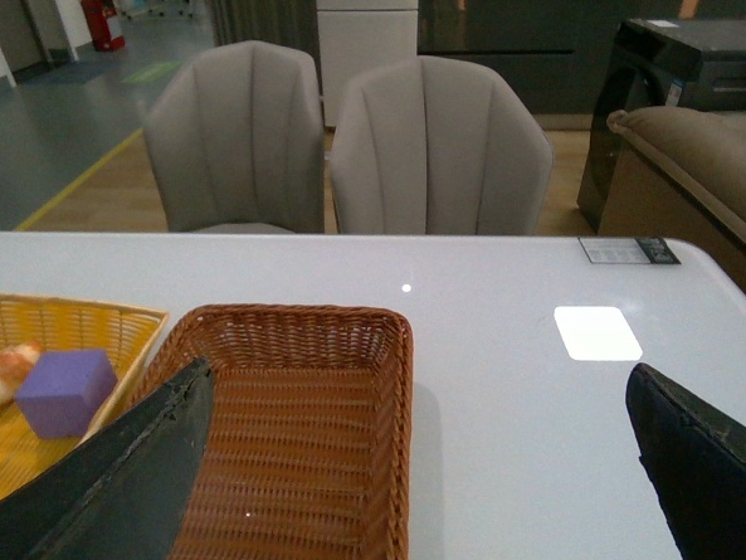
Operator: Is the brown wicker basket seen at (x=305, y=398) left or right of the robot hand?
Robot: Left.
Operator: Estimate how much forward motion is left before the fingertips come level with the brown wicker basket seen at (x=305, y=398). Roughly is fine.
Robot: 30 centimeters.
